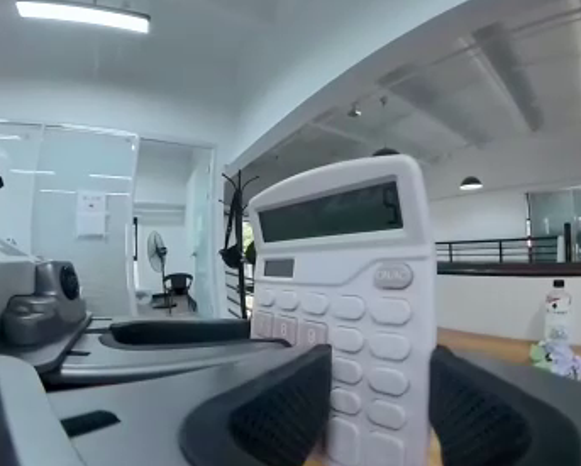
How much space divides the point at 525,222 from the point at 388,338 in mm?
6057

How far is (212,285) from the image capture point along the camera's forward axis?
336.0 centimetres

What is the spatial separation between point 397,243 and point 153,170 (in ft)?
19.042

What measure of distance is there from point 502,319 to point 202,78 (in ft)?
12.675

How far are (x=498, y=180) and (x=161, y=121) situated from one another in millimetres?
6237

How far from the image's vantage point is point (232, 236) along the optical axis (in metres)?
2.341

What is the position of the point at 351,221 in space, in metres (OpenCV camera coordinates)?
(0.026, -0.005, 0.108)

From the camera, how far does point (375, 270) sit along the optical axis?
100 millimetres

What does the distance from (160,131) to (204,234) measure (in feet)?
4.627

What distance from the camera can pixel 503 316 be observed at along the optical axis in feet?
1.917

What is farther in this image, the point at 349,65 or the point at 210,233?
the point at 210,233

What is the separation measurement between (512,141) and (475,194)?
4.938 feet

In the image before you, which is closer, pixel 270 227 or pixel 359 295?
pixel 359 295

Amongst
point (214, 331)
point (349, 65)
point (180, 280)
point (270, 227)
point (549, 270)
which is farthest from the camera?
point (180, 280)

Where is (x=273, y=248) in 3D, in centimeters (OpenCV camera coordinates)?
(-0.9, 0.8, 14.3)

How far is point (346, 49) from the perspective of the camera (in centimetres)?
137.7

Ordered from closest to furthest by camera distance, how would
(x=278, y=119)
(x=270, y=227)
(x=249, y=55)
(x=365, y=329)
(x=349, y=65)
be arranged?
(x=365, y=329), (x=270, y=227), (x=349, y=65), (x=278, y=119), (x=249, y=55)

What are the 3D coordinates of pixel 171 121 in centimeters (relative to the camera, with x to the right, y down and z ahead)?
(-150.6, -132.0, 306.4)

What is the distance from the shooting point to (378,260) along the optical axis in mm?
100

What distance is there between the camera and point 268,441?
69 mm

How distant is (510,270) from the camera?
1.923 ft

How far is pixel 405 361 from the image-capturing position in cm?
8.7

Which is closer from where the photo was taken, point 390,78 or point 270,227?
point 270,227
